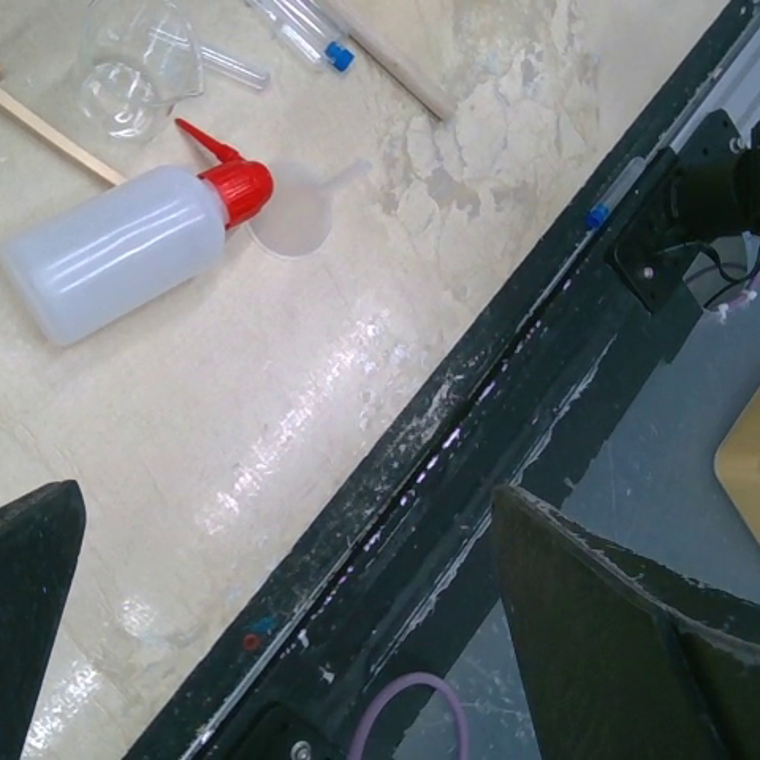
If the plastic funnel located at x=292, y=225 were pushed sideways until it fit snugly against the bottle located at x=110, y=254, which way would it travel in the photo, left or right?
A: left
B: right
A
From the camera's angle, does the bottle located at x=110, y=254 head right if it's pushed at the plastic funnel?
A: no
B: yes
B
